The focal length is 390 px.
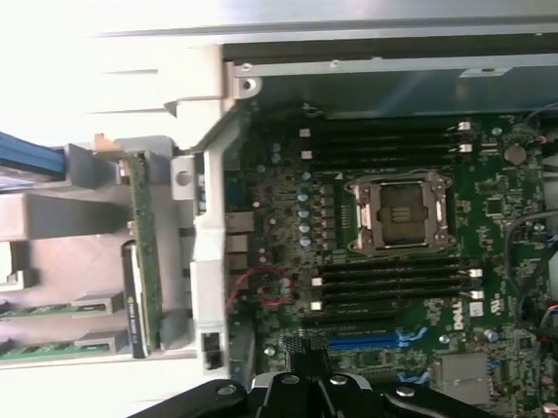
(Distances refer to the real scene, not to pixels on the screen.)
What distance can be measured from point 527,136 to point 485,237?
0.346 ft

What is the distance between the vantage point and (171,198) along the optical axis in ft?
1.233

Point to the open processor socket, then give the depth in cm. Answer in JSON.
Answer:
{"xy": [402, 214], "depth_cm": 35.8}

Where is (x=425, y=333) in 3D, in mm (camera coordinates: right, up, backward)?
(138, -118, -358)

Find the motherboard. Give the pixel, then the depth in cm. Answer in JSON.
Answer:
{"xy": [481, 254], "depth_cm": 36.0}

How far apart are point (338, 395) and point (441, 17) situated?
40.2 cm

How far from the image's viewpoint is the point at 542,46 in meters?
0.214

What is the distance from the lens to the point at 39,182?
33.3 cm

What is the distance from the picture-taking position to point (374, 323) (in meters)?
0.357

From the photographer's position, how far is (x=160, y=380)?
372 millimetres

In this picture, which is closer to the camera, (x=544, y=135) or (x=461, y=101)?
(x=461, y=101)

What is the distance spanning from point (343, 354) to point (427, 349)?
0.080 m

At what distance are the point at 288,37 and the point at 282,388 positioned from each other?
35.9 cm

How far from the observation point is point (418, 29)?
1.253 ft

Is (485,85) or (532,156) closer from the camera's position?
(485,85)

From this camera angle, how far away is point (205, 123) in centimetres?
21.4

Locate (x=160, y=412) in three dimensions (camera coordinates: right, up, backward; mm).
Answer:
(-27, -47, -88)

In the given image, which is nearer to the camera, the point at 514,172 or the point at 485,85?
the point at 485,85

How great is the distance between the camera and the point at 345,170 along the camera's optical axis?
360 mm

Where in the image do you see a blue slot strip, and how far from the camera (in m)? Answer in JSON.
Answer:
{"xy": [365, 341], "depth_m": 0.352}
